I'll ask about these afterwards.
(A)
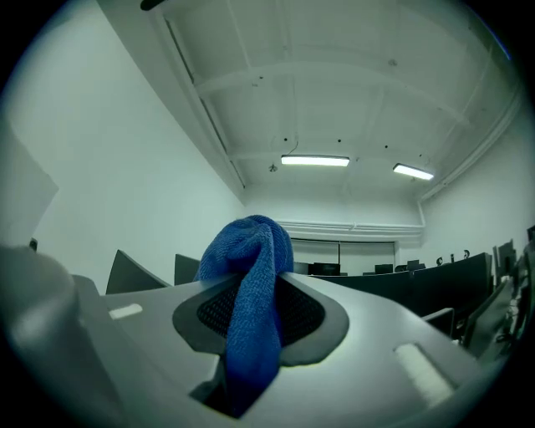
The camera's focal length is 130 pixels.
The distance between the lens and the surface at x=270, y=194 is 348 cm.
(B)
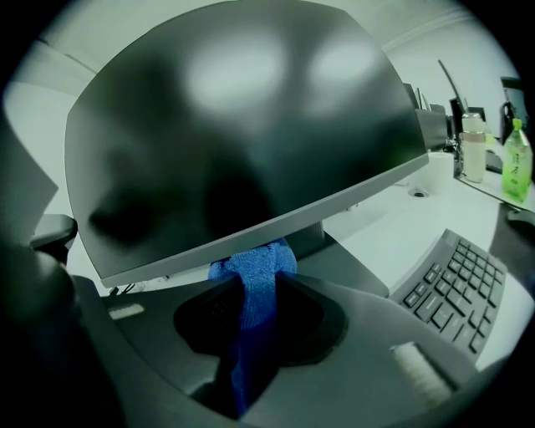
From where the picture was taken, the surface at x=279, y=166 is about 9 cm away.
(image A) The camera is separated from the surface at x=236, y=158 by 269 cm.
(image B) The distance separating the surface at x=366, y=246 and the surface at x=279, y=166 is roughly 26 cm.
